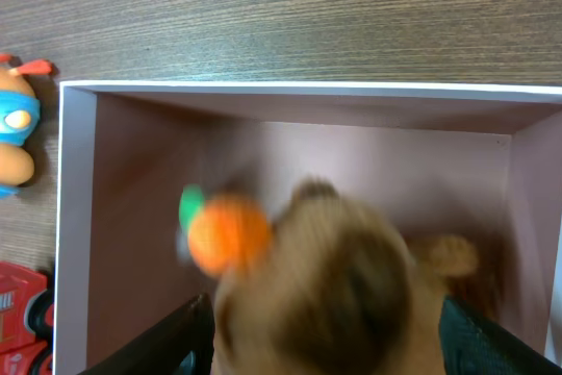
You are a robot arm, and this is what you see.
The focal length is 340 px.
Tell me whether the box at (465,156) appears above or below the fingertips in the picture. above
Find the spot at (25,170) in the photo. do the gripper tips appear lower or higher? lower
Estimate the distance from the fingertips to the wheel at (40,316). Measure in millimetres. 259 mm
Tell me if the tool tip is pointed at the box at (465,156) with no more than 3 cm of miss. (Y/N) N
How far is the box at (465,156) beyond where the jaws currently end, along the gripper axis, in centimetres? 9.8 cm
